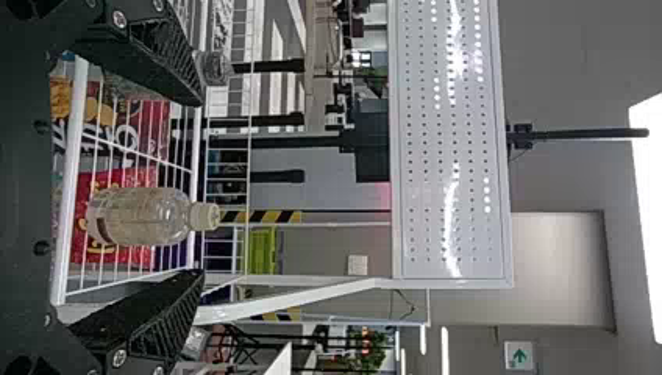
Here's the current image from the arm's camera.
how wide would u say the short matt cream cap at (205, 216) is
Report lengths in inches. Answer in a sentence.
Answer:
The short matt cream cap at (205, 216) is approximately 1.2 in in width.
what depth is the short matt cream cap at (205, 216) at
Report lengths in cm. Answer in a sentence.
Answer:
The short matt cream cap at (205, 216) lies at roughly 35.9 cm from the camera.
